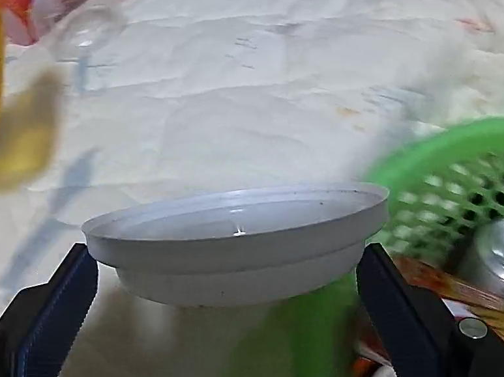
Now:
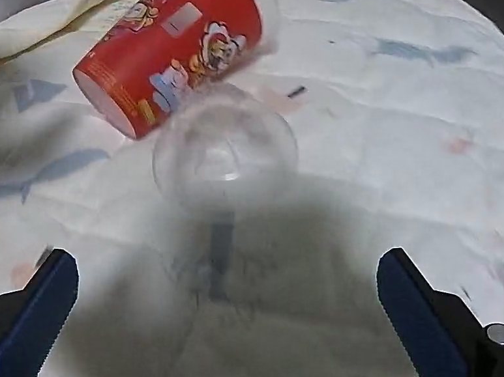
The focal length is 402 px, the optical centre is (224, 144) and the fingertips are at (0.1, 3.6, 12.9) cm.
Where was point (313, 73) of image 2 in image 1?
out of view
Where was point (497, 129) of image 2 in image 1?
out of view
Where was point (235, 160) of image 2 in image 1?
[92, 31]
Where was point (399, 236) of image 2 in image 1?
[199, 29]
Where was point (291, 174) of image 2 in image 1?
[127, 25]
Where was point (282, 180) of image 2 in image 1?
[121, 29]
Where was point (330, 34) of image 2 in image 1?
out of view
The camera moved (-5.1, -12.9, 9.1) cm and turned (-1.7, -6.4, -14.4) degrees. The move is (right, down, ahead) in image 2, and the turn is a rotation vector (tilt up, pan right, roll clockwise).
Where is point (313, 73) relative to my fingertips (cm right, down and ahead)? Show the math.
Same point in image 1: out of view, so can't triangulate
Depth by eye ≈ 26.4 cm
Right of the camera ≈ 6.1 cm
Down from the camera ≈ -4.7 cm
From the fingertips = (right, down, depth) − fingertips = (6.1, -4.7, 26.4) − (0.1, 3.6, 12.9) = (6.0, -8.3, 13.5) cm
Between the fingers? no
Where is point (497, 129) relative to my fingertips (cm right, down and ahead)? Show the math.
Same point in image 1: out of view, so can't triangulate
Depth by eye ≈ 21.2 cm
Right of the camera ≈ 17.4 cm
Down from the camera ≈ -0.9 cm
From the fingertips = (right, down, depth) − fingertips = (17.4, -0.9, 21.2) − (0.1, 3.6, 12.9) = (17.3, -4.5, 8.3) cm
Between the fingers? no
